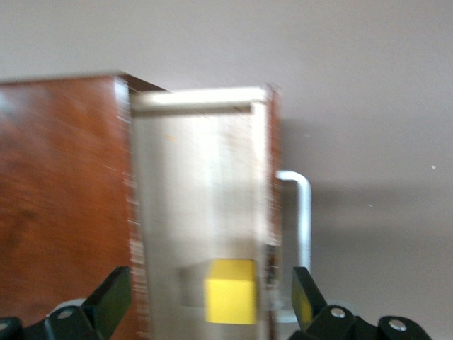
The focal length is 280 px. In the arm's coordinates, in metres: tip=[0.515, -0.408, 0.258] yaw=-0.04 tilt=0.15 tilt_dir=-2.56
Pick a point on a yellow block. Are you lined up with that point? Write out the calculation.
Yellow block: at (231, 291)
Spot straight below the gripper: (236, 205)
Error right in the image ≈ 0.000 m
Error up in the image ≈ -0.071 m
Image right, in the arm's axes = (cos(yaw), sin(yaw)) = (cos(-0.04), sin(-0.04)) = (0.999, -0.040)
Image up, in the arm's axes = (-sin(yaw), cos(yaw)) = (0.040, 0.999)
Move = error right × image right + error up × image up = 0.000 × (0.999, -0.040) + (-0.071) × (0.040, 0.999) = (-0.003, -0.071) m
New position = tip + move = (0.515, -0.408) + (-0.003, -0.071) = (0.512, -0.479) m
Distance to move = √((-0.003)² + (-0.071)²) = 0.071 m
Lined up (within 0.02 m)? 0.071 ≥ 0.02, so no
